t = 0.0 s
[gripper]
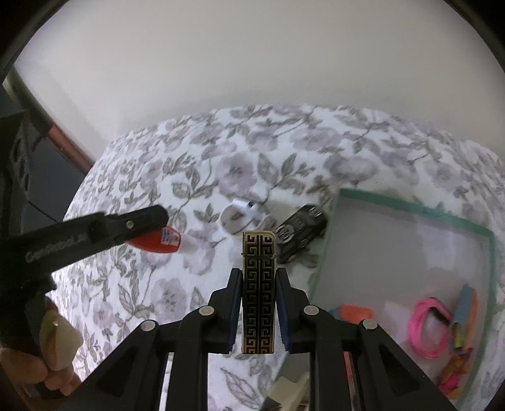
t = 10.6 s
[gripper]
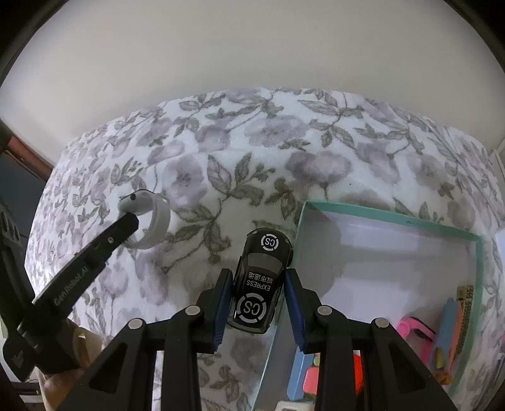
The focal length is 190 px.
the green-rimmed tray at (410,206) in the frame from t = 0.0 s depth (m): 0.155
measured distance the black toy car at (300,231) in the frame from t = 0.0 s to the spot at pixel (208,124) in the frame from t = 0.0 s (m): 0.318
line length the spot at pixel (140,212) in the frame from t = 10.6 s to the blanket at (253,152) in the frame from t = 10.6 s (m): 0.138
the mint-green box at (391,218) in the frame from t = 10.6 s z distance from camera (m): 0.144
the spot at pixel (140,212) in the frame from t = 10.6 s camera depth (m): 0.162
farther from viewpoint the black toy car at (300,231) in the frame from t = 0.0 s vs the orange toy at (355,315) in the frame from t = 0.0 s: black toy car
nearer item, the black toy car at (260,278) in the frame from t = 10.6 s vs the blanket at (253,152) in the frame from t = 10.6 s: black toy car
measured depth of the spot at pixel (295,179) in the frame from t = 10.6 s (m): 0.196
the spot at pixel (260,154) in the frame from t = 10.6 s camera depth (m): 0.211
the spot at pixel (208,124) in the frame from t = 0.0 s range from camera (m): 0.366
